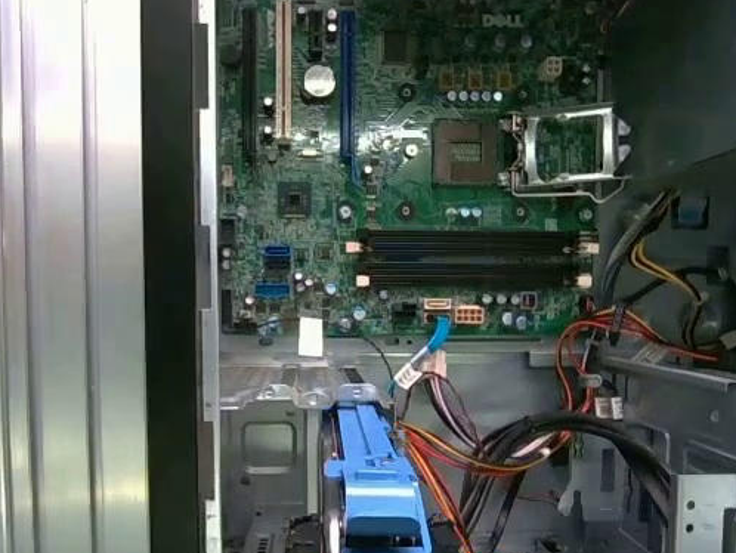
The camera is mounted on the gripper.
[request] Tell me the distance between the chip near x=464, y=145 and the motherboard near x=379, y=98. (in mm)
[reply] 62
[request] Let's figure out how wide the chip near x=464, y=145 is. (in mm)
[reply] 41
